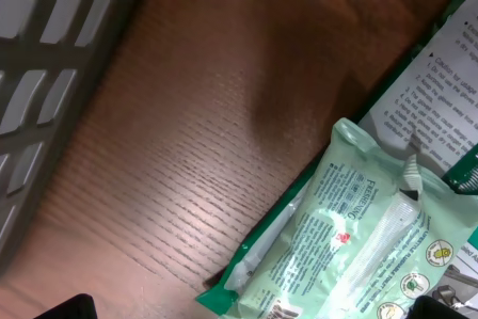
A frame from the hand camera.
[request] To get farther from the packet located at (380, 225), which way should the gripper slide sideways in the camera's view, left or right?
[reply] left
[request] Which half, top or bottom, does the packet located at (380, 225) occupy after the frame is given a three-quarter turn anticlockwise?
[reply] bottom
